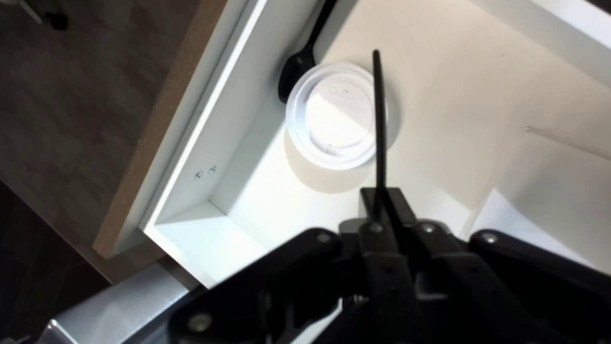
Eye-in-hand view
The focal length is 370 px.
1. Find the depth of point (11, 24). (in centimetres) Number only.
153
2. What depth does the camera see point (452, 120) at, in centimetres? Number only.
30
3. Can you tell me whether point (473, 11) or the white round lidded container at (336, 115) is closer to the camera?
point (473, 11)
